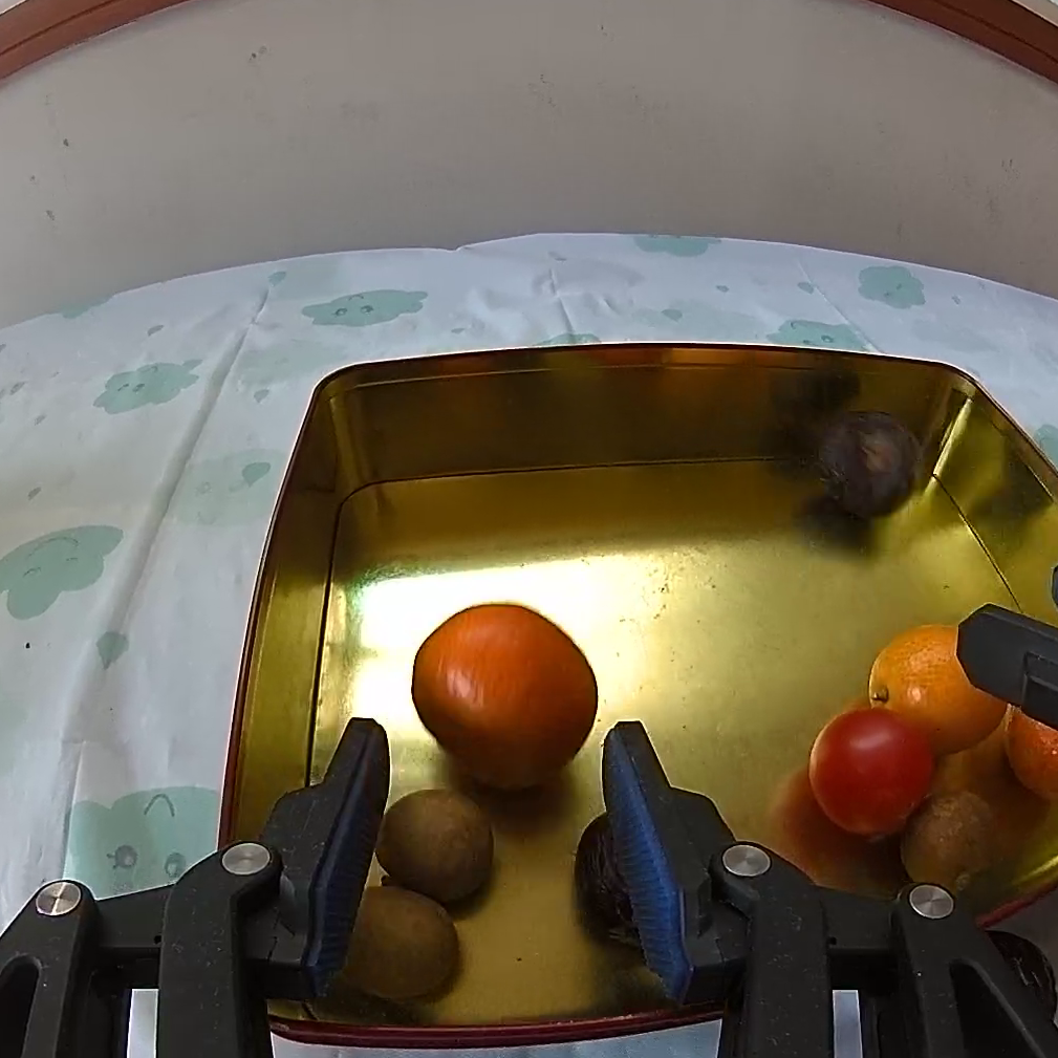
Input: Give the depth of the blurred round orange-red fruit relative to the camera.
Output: Approximately 0.123 metres.
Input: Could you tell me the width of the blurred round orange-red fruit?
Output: Approximately 0.040 metres.
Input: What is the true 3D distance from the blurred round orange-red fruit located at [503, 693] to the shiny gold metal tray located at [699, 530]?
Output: Approximately 0.112 metres.
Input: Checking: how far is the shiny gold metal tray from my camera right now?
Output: Approximately 0.206 metres.
